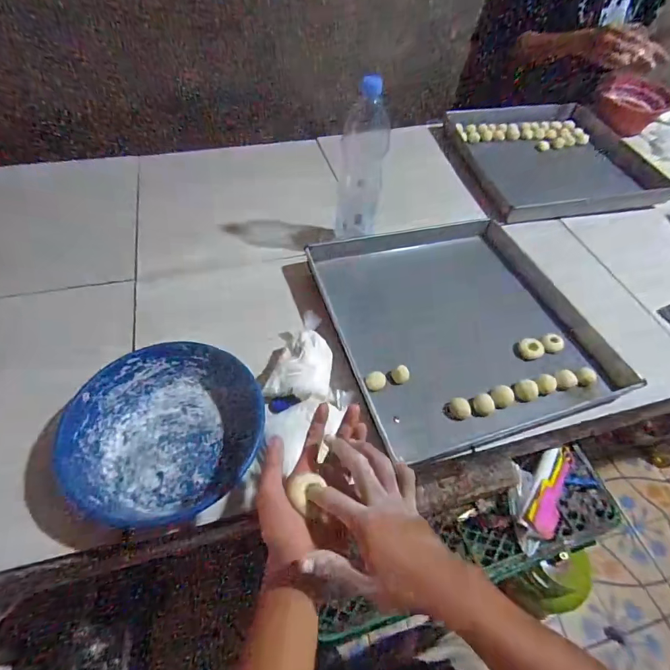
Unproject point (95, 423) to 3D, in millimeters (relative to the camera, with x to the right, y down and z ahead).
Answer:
(-340, 125, 572)

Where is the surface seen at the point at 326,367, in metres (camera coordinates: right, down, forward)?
(-0.015, 0.054, 0.664)

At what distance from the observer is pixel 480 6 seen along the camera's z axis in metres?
1.186

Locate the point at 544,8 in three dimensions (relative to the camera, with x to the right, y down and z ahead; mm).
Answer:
(612, -956, 1179)

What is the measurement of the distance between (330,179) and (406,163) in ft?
1.302

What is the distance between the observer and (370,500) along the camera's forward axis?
404 mm

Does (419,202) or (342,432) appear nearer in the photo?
(342,432)

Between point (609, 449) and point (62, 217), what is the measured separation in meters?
1.863

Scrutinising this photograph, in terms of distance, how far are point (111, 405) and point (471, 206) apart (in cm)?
94.9

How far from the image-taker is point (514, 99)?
1272 millimetres

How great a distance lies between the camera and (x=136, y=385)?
618 mm

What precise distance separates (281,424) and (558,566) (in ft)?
3.117

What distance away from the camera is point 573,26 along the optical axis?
1.178m

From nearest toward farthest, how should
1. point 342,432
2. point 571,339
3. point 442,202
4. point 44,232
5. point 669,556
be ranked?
1. point 342,432
2. point 44,232
3. point 571,339
4. point 442,202
5. point 669,556

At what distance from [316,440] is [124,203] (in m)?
0.582

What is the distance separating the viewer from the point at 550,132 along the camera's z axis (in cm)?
121.0

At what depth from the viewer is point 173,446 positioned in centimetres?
59.3

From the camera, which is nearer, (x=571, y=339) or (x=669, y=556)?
(x=571, y=339)

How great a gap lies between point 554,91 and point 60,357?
148.4 cm

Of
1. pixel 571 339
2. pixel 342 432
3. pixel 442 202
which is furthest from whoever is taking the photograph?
pixel 442 202

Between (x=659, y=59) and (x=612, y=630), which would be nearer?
(x=659, y=59)

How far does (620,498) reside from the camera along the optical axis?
60.37 inches

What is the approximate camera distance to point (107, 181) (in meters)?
0.706
